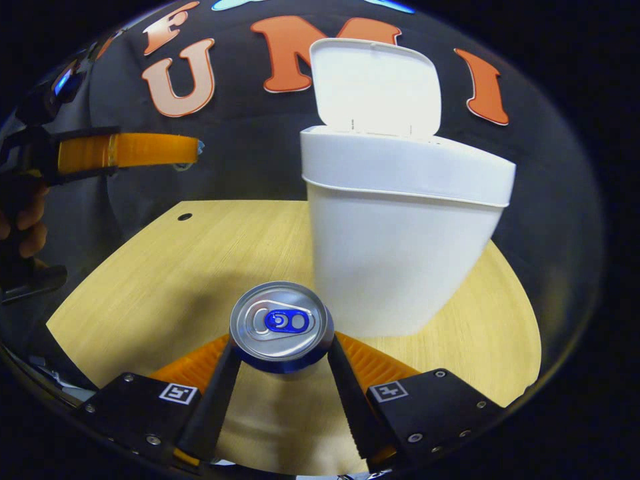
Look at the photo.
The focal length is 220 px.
### Depth of the spot at pixel (363,125) from the viewer?
1. 0.603 m 2. 2.415 m 3. 0.301 m 4. 1.206 m
3

### Which lies at the greater depth: the spot at pixel (365,231) or the spot at pixel (227,163)?
1. the spot at pixel (227,163) 2. the spot at pixel (365,231)
1

### Which one is farther, camera-wise: the spot at pixel (213,321) or the spot at pixel (285,89)?
1. the spot at pixel (285,89) 2. the spot at pixel (213,321)
1

### Estimate the distance from the camera to the spot at pixel (269,333).
1. 1.080 m 2. 0.107 m 3. 0.500 m 4. 0.232 m
2

### Length of the straight line joining the spot at pixel (227,163) and the spot at pixel (213,321)?
1. 0.269 m 2. 0.069 m 3. 0.533 m 4. 0.136 m
3

### What is the distance between the camera and the spot at pixel (455,207)?
1. 0.060 m 2. 0.136 m 3. 0.090 m
2

